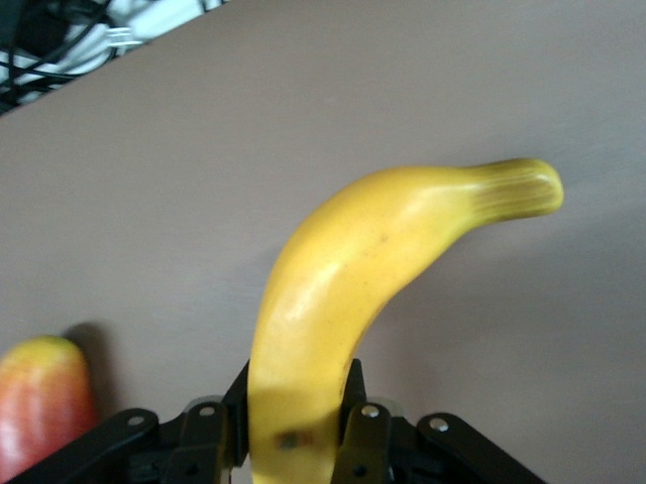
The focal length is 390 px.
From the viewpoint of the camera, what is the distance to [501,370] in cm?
22.7

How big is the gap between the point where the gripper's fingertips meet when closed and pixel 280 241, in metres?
0.109

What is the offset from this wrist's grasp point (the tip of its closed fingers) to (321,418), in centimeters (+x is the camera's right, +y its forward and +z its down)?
(0.9, -4.2, -0.8)

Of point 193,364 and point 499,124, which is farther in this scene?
point 193,364

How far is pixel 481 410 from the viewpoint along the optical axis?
0.229m

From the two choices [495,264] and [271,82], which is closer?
[495,264]

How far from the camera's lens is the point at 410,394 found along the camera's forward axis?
0.777 ft

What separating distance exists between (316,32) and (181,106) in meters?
0.102

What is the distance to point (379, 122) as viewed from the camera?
23.9cm

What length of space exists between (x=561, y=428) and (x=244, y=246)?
217mm

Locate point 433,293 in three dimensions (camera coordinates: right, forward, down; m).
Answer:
(0.064, 0.234, 0.028)

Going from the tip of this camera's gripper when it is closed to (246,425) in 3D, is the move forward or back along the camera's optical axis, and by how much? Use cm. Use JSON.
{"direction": "back", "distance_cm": 3.9}

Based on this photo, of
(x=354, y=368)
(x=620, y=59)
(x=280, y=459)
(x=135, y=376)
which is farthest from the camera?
(x=135, y=376)

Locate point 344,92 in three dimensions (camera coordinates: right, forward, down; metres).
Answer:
(0.012, 0.243, -0.096)

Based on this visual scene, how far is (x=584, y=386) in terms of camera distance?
220mm

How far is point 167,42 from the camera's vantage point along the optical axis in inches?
10.42

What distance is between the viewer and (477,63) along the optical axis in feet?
0.751

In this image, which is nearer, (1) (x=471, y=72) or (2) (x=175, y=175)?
(1) (x=471, y=72)

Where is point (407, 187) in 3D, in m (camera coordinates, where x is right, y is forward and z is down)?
(0.025, 0.122, -0.018)

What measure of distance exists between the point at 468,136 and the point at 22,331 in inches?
13.26

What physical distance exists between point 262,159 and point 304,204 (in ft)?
0.131

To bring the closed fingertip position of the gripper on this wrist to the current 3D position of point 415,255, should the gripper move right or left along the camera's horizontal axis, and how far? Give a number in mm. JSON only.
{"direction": "right", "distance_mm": 38}

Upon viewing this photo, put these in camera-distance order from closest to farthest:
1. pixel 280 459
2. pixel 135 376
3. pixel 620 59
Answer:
pixel 280 459, pixel 620 59, pixel 135 376

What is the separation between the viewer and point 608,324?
21.7 cm

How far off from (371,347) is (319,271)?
13.6 centimetres

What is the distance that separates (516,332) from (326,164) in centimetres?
15.1

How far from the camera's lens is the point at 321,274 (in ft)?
0.392
